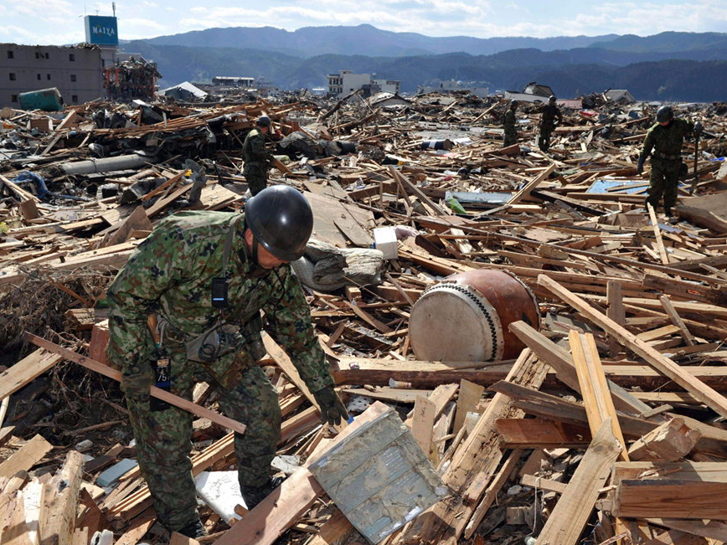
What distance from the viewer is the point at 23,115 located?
25.3 metres

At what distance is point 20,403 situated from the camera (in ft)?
15.2

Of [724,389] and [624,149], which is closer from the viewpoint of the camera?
[724,389]

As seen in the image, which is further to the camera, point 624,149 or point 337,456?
point 624,149

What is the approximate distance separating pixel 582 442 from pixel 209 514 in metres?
2.31

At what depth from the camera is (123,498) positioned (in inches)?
139

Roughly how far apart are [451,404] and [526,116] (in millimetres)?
26503

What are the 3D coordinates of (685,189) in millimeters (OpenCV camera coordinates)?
(6677, -1721, 12047)

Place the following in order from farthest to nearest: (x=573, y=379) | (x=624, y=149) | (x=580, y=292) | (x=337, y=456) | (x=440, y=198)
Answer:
(x=624, y=149)
(x=440, y=198)
(x=580, y=292)
(x=573, y=379)
(x=337, y=456)

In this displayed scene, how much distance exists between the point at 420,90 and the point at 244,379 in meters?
54.8

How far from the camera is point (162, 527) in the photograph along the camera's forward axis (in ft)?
11.1

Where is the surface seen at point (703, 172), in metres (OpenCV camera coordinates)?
(7.44, -2.20, 12.74)

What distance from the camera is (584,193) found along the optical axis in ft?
38.0

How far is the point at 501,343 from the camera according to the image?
4475 mm

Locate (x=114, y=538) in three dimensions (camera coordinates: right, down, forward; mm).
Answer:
(-1449, 1548, 3246)

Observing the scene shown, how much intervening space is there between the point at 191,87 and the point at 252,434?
199 ft

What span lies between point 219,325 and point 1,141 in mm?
19575

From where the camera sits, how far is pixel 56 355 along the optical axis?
3889mm

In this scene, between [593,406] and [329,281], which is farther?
[329,281]

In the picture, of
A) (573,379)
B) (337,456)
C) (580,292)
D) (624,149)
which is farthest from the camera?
(624,149)

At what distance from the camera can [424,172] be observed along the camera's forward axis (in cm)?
1378

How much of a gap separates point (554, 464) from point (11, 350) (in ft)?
15.5

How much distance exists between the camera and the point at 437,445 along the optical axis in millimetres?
3626
